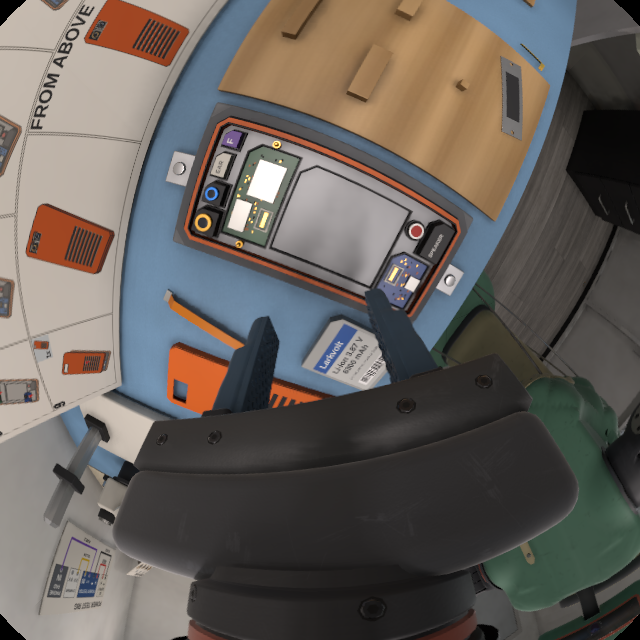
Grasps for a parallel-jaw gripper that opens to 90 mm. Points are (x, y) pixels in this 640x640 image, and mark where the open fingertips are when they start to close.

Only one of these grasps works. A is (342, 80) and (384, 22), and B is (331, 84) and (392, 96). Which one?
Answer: B

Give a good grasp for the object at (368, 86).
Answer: [[343, 63], [393, 85]]

